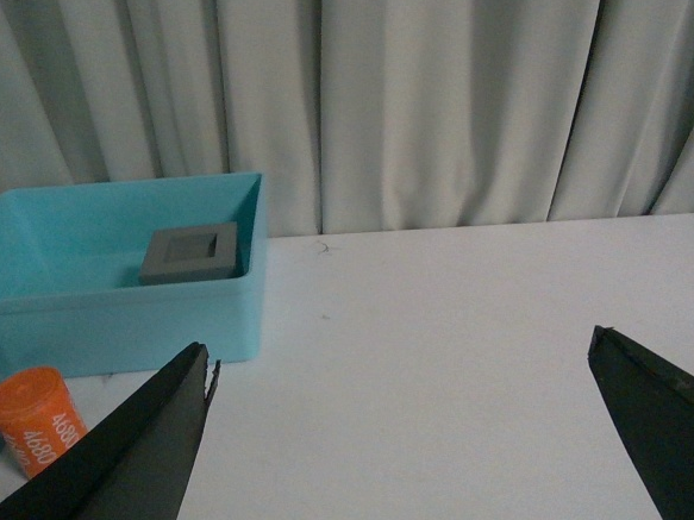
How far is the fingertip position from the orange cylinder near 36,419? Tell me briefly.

About 32.3 centimeters.

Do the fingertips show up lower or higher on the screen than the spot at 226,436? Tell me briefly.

The fingertips are higher in the image.

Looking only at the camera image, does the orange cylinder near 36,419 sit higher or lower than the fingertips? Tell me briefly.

The orange cylinder near 36,419 is lower in the camera image.

